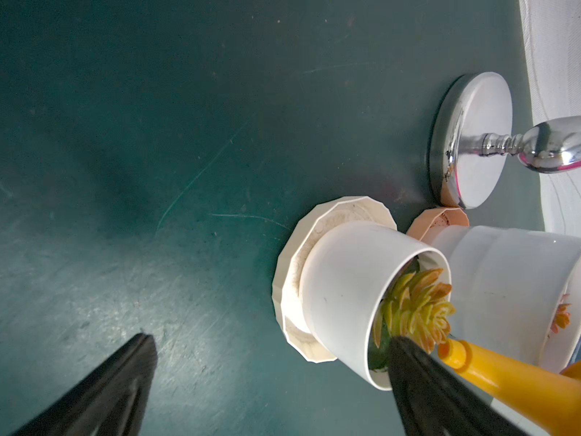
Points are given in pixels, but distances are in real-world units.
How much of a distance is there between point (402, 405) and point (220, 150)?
0.467ft

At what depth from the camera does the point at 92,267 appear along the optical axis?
121mm

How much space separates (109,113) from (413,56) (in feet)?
0.822

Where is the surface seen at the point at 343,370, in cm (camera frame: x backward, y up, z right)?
(-26.8, -15.1, 5.5)

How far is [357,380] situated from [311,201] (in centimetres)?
21.5

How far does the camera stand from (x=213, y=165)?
0.479 ft

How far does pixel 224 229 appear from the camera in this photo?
0.159 m

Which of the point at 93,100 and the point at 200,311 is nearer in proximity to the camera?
the point at 93,100

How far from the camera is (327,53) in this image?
0.177 meters

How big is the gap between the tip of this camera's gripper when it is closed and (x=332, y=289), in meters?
0.068

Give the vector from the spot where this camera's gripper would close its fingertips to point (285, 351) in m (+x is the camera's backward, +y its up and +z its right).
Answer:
(-0.117, -0.059, 0.003)

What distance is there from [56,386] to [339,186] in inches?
8.48

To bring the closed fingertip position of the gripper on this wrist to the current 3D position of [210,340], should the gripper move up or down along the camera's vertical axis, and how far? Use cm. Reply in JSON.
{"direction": "down", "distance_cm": 3.3}

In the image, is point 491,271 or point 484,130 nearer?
point 491,271

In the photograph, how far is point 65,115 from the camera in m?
0.103

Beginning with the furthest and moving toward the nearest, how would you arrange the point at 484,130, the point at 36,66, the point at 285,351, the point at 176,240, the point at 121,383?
1. the point at 484,130
2. the point at 285,351
3. the point at 176,240
4. the point at 36,66
5. the point at 121,383

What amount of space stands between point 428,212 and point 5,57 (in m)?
0.338

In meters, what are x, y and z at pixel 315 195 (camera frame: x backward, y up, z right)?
(-0.197, 0.017, 0.019)

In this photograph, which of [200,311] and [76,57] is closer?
[76,57]

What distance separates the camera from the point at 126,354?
0.076m

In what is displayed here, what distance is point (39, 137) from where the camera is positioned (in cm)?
10.0

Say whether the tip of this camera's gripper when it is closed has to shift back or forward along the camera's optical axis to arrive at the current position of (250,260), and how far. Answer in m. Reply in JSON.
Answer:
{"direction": "forward", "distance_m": 0.078}

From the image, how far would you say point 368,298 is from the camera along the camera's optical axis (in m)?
0.139

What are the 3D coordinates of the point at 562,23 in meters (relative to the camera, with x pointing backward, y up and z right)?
(-0.405, 0.284, 0.422)

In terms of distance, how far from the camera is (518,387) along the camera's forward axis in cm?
14.8

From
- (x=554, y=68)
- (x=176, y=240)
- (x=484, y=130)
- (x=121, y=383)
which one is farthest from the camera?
(x=554, y=68)

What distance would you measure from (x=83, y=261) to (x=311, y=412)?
0.242 m
